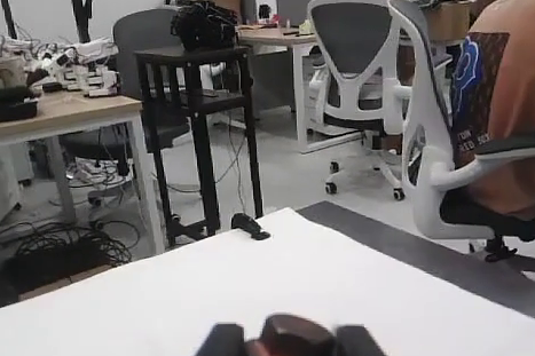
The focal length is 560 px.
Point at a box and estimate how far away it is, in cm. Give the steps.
Pixel: (447, 18)
Endpoints: (446, 1), (448, 40)
Size in pixels = √((448 − 446)² + (40 − 1)²) = 39 px
Actual size ≈ 18.0 cm
Depth = focal length × actual size / size in pixels = 560 × 18.0 / 39 = 258.5 cm
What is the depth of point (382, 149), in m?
3.006
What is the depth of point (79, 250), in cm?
205.9
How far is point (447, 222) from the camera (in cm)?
153.1
